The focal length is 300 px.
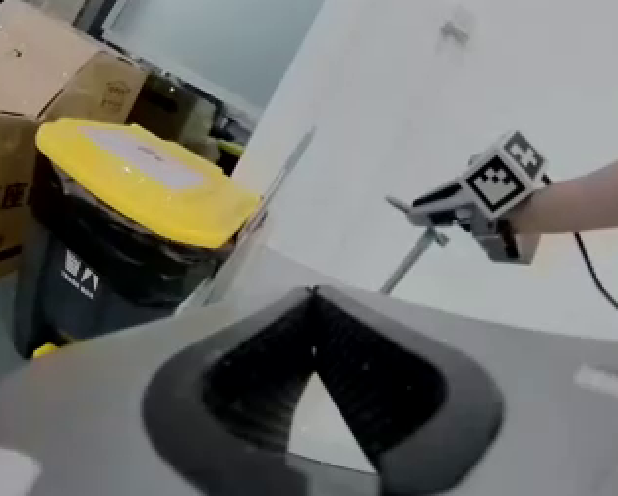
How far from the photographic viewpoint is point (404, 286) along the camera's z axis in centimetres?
84.8

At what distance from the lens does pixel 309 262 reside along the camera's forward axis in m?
0.831

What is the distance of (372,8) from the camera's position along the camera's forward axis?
0.614 m

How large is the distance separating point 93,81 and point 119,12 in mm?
700

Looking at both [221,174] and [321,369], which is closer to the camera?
[321,369]

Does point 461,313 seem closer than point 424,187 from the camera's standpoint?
No

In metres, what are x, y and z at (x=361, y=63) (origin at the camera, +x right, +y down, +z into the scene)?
(0.142, -0.469, 0.665)

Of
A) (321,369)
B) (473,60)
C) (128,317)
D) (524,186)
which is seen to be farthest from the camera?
(473,60)

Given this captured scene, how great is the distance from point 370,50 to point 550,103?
1.964 feet

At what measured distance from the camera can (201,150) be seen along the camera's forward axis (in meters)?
1.436

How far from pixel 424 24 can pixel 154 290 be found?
895 mm

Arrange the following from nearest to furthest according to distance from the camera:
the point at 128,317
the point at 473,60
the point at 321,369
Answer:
1. the point at 321,369
2. the point at 128,317
3. the point at 473,60

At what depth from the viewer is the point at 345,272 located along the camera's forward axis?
84.1 cm

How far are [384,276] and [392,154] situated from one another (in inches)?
13.28

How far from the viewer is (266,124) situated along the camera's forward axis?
0.696 metres

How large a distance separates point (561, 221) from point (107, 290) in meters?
0.648

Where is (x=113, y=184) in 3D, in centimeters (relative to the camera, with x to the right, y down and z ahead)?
(-28.0, -7.5, 37.5)

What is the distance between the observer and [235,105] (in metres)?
1.011

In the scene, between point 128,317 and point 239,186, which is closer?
point 128,317

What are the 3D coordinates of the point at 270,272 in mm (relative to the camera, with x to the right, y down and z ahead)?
(-76, 50, 614)

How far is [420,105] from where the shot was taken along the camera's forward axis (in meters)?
0.704

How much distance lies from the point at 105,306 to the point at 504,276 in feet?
3.274

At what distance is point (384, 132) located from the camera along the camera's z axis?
0.725m
